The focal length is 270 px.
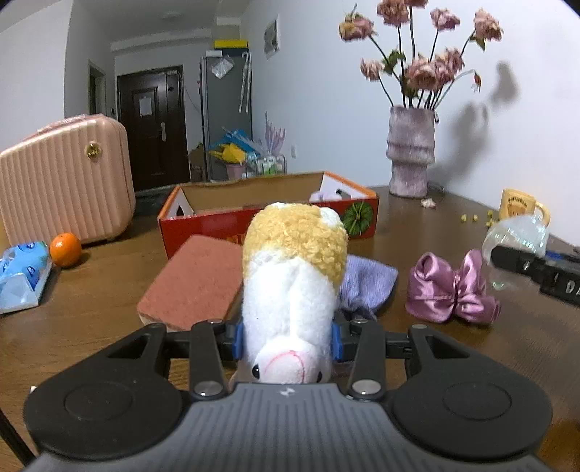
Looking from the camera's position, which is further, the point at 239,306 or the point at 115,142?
the point at 115,142

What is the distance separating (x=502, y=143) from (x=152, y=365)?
0.845 meters

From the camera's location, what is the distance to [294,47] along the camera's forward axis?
61.83 inches

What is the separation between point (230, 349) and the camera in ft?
0.320

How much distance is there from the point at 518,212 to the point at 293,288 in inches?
24.73

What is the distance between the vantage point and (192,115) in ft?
13.531

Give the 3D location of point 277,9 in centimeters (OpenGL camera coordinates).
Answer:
(-9.7, 196.7, -166.0)

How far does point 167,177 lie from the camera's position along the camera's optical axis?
4.391 metres

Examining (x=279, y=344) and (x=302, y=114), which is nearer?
(x=279, y=344)

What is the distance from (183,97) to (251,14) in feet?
7.045

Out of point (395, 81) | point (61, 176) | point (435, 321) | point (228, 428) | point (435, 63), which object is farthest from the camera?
point (395, 81)

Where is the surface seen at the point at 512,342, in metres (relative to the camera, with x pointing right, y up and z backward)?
(0.231, -0.104, -0.194)

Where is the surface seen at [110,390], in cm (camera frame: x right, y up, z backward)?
(-4.4, -3.7, -4.9)

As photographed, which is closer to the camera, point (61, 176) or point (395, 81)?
point (61, 176)

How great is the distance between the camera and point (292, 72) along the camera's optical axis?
169.1 centimetres

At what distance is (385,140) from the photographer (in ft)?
3.399

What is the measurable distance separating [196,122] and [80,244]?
4537 millimetres

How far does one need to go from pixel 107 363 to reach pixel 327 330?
0.088 metres

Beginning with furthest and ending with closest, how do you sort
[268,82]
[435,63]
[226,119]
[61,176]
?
1. [226,119]
2. [268,82]
3. [435,63]
4. [61,176]

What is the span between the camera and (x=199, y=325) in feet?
0.324

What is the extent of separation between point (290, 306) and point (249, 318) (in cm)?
1.9

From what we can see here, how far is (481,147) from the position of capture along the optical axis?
0.607 metres

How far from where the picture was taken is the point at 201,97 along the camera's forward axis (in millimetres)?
2636
